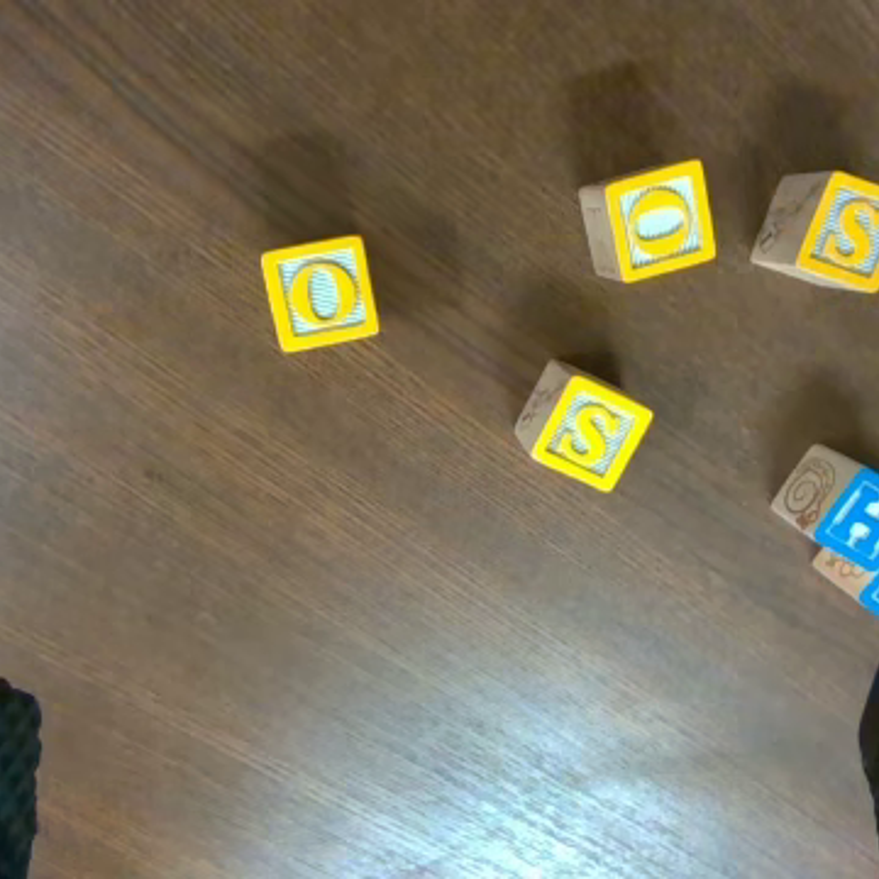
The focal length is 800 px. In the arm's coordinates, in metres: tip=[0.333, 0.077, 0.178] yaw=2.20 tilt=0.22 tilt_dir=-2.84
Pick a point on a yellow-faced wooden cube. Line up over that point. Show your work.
Yellow-faced wooden cube: at (313, 272)
Where the gripper would land: (384, 405)
Gap right in the picture ≈ -0.022 m
Gap up in the picture ≈ 0.047 m
Picture right, in the arm's axes = (cos(yaw), sin(yaw)) = (cos(2.20), sin(2.20)) = (-0.589, 0.808)
Picture up, in the arm's axes = (-sin(yaw), cos(yaw)) = (-0.808, -0.589)
Move = gap right × picture right + gap up × picture up = -0.022 × (-0.589, 0.808) + 0.047 × (-0.808, -0.589) = (-0.025, -0.045) m
Target = tip + move = (0.333, 0.077) + (-0.025, -0.045) = (0.308, 0.032) m
Length of the move = √((-0.025)² + (-0.045)²) = 0.051 m
Lined up already (within 0.02 m)? 0.051 ≥ 0.02, so no
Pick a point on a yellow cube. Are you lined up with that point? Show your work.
Yellow cube: at (645, 208)
Where the gripper would land: (384, 405)
Gap right in the picture ≈ 0.078 m
Gap up in the picture ≈ 0.067 m
Picture right, in the arm's axes = (cos(yaw), sin(yaw)) = (cos(2.20), sin(2.20)) = (-0.589, 0.808)
Picture up, in the arm's axes = (-sin(yaw), cos(yaw)) = (-0.808, -0.589)
Move = gap right × picture right + gap up × picture up = 0.078 × (-0.589, 0.808) + 0.067 × (-0.808, -0.589) = (-0.100, 0.024) m
Target = tip + move = (0.333, 0.077) + (-0.100, 0.024) = (0.233, 0.101) m
Length of the move = √((-0.100)² + 0.024²) = 0.103 m
Lined up (within 0.02 m)? 0.103 ≥ 0.02, so no
